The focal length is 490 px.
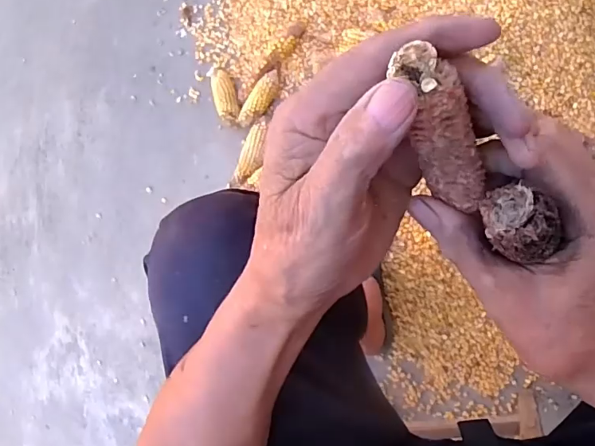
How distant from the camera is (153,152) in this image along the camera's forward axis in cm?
91.8

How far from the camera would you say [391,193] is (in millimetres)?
217

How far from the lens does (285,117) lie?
17.9cm

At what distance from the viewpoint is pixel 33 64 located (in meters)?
1.088

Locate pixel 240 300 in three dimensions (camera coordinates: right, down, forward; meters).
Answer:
(-0.028, 0.036, 0.234)

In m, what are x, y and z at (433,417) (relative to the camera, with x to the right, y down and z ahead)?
(0.213, 0.322, 0.744)

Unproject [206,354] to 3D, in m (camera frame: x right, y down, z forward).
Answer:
(-0.051, 0.069, 0.255)

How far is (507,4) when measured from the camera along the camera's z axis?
2.104 ft

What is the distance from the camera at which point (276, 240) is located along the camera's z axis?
0.191 m

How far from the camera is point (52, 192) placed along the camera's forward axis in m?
1.048

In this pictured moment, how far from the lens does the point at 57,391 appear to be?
42.62 inches

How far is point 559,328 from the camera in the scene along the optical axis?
0.182 meters
